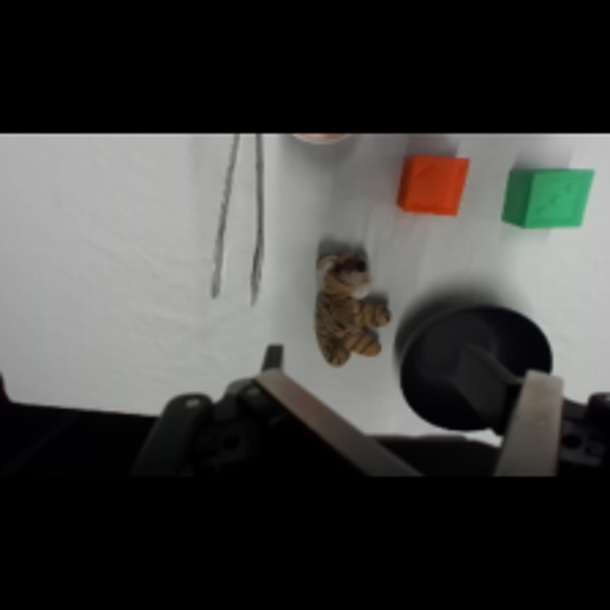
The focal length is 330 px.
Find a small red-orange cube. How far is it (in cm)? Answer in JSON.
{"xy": [431, 186], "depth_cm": 33.0}
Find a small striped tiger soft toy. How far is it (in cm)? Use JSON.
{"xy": [344, 322], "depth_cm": 36.6}
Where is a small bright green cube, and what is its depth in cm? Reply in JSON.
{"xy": [535, 197], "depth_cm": 32.4}
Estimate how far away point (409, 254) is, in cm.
40.3
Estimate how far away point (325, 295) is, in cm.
40.3
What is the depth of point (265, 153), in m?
0.374
